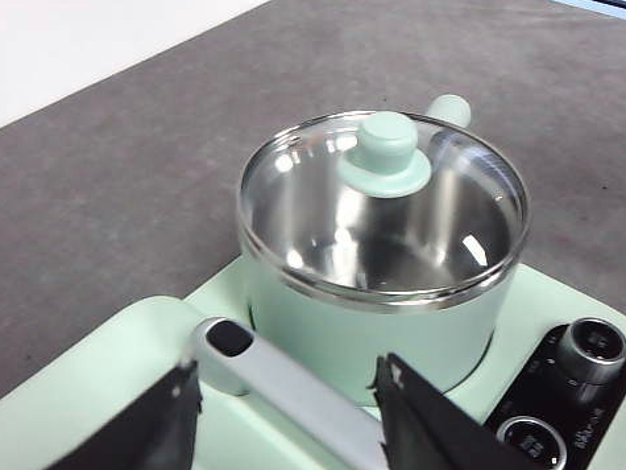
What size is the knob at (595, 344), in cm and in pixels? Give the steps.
Physical size ≈ 4.1 cm
Opposite edges: (577, 381), (607, 321)
Size in the image = √((607 − 577)² + (381 − 321)²) = 67 px
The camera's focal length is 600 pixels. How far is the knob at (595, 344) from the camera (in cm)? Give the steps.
Depth = focal length × physical size / size in the image = 600 × 4.1 / 67 = 36.7 cm
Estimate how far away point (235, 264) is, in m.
0.41
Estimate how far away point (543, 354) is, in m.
0.35
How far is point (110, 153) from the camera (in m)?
0.61
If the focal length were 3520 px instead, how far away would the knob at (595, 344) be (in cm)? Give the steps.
Depth = focal length × physical size / size in the image = 3520 × 4.1 / 67 = 215.4 cm
